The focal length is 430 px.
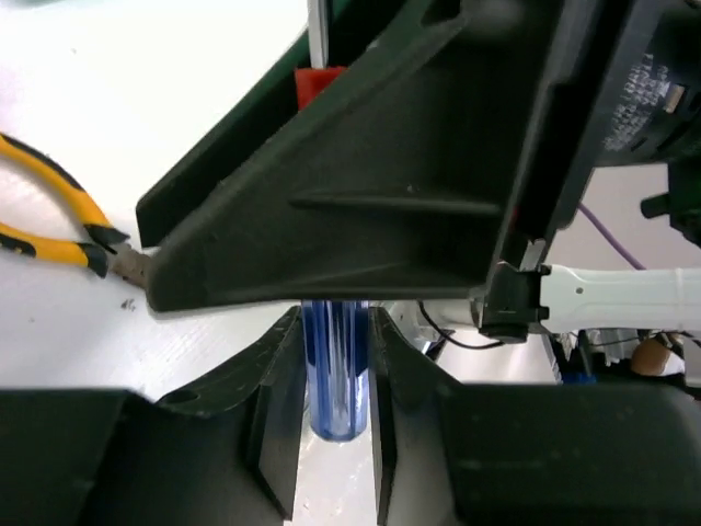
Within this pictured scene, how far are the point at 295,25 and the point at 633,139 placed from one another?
385 mm

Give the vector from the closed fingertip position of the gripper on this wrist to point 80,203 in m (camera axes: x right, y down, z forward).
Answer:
(-0.161, -0.057, 0.110)

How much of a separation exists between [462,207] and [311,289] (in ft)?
0.130

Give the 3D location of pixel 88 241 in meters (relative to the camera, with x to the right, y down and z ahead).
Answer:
(-0.170, -0.017, 0.272)

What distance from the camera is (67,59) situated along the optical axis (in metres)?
0.268

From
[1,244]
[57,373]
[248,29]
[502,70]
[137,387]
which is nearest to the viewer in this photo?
[502,70]

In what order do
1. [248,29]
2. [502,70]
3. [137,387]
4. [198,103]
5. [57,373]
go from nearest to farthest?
1. [502,70]
2. [57,373]
3. [137,387]
4. [198,103]
5. [248,29]

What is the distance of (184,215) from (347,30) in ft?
0.213

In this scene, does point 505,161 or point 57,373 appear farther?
point 57,373

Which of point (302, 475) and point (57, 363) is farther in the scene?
point (302, 475)

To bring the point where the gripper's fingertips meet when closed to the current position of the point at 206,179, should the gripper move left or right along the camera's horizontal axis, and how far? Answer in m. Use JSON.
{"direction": "left", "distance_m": 0.033}

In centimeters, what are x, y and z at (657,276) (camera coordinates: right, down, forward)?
(27.6, 0.7, 38.4)

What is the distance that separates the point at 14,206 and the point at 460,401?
0.295 metres

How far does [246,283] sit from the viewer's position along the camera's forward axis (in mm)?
91

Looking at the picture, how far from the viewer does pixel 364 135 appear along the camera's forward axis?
8.7cm

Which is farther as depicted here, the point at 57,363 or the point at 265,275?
the point at 57,363

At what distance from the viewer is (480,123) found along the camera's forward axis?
9.5cm

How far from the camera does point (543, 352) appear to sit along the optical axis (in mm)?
967

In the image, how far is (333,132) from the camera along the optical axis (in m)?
0.084

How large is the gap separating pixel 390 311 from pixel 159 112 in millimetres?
319

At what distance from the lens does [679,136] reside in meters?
0.138

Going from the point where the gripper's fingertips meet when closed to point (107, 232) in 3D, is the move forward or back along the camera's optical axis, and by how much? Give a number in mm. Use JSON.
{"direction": "forward", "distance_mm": 120}

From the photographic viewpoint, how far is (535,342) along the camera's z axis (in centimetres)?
92.0

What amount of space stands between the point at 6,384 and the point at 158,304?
8.88 inches

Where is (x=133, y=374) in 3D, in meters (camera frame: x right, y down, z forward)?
(-0.151, 0.072, 0.290)

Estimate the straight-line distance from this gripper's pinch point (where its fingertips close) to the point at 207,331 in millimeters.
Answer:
218

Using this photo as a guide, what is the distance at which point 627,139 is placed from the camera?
129 millimetres
